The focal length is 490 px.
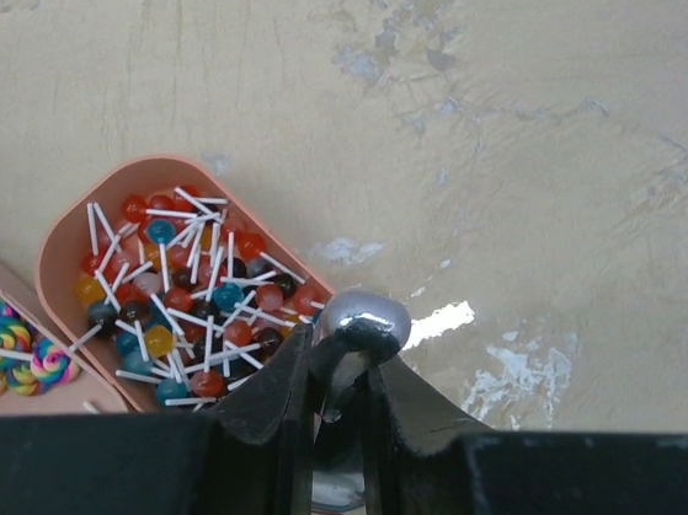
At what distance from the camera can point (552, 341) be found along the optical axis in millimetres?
260

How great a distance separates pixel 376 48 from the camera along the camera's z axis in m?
0.314

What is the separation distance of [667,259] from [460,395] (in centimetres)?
14.3

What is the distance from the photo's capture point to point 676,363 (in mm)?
256

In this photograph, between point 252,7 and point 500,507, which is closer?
point 500,507

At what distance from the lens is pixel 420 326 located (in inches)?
10.38

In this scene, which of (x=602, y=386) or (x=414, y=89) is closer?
(x=602, y=386)

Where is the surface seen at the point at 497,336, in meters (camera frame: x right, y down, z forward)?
(0.084, 0.043, 0.262)

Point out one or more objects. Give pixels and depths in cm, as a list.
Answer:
- pink tray (64, 231): 24.4 cm

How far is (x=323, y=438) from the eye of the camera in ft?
0.406

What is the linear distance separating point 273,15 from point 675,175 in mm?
269

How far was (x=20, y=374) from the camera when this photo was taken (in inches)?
9.68

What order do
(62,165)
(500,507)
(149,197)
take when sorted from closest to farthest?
(500,507), (149,197), (62,165)

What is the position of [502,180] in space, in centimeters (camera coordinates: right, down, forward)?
(9.4, -4.6, 28.7)

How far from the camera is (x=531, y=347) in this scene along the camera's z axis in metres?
0.260

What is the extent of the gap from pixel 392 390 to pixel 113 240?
0.207 metres

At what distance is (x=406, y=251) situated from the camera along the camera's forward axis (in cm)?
27.6

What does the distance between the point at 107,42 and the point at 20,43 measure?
5.8cm
